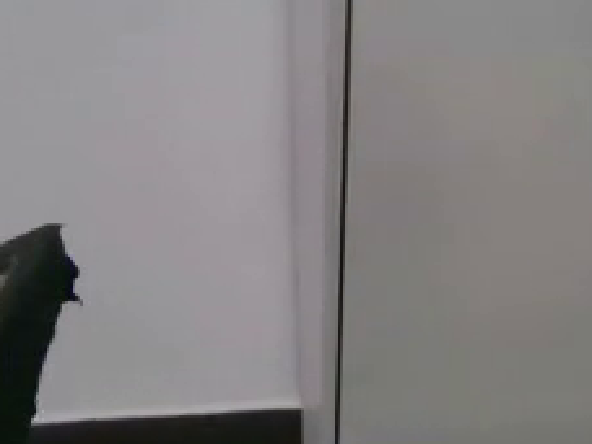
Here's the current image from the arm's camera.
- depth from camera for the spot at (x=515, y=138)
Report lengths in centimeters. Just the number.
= 43.5
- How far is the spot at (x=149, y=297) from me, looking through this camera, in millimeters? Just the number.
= 826
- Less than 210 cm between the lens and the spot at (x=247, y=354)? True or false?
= true
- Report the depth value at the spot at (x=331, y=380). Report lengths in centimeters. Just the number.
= 53.1
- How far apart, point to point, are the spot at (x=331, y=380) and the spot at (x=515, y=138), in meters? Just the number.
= 0.195
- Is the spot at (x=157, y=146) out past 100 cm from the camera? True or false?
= false
